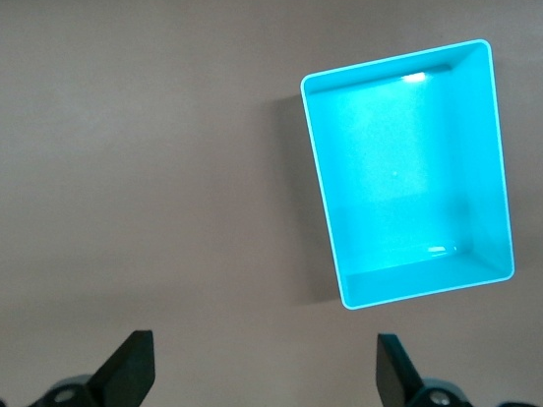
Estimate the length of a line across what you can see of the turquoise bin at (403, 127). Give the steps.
Physical size ≈ 25.1 cm
Opposite edges: (321, 192), (502, 157)
Size in pixels = √((502 − 321)² + (192 − 157)²) = 184 px
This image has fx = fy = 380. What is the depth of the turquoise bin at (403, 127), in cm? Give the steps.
Distance = focal length × physical size ÷ size in pixels = 380 × 25.1 ÷ 184 = 51.8 cm
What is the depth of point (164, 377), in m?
0.654
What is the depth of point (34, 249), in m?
0.618
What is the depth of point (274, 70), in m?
0.566
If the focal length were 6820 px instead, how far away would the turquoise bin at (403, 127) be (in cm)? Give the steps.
Distance = focal length × physical size ÷ size in pixels = 6820 × 25.1 ÷ 184 = 930.3 cm
